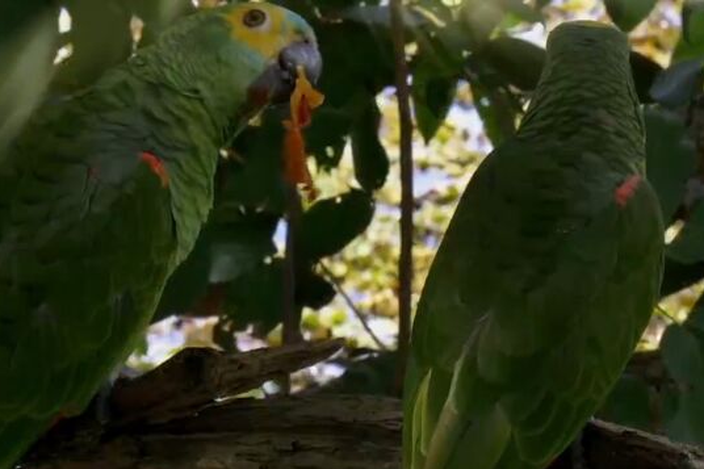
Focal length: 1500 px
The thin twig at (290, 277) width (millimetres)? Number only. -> 5
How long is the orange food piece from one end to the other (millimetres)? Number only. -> 49
